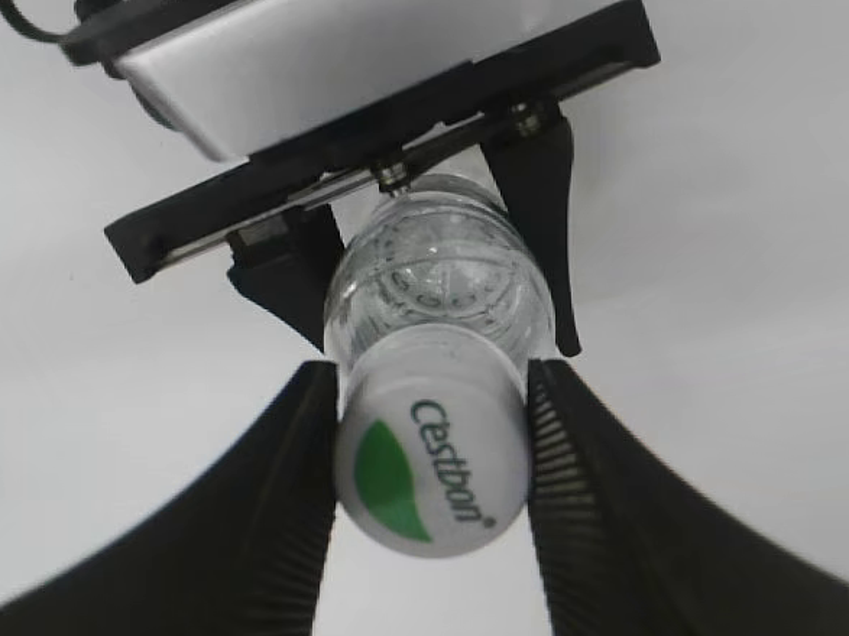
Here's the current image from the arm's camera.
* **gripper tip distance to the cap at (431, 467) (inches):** 0.6
